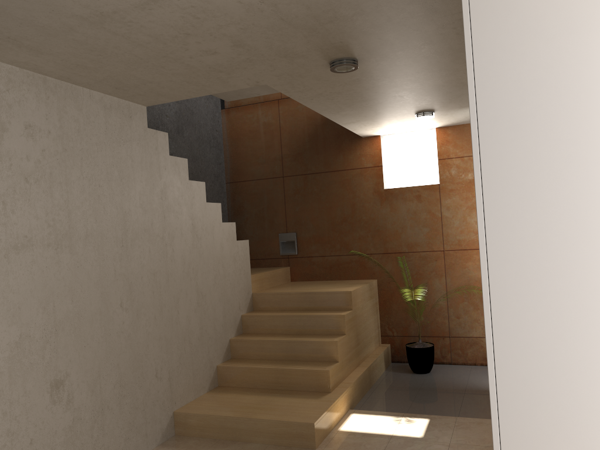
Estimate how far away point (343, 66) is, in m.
3.16
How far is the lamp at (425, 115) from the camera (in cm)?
480.1
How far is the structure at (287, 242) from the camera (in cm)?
623.4
